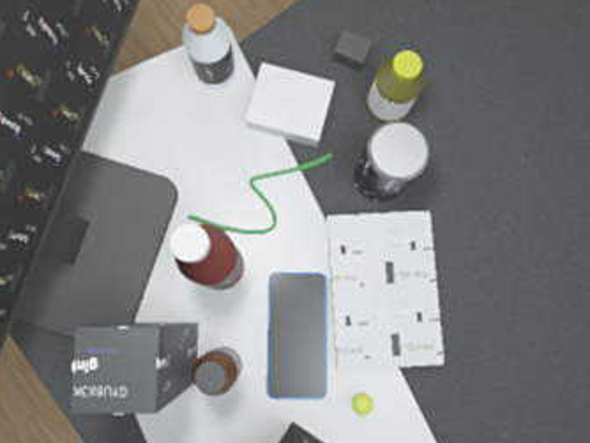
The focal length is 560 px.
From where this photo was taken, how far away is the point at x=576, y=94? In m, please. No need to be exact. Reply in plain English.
Estimated at 0.73 m.
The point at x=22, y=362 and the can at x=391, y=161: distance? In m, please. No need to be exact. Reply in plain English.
Around 1.29 m.
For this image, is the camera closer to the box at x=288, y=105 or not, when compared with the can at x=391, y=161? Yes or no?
No
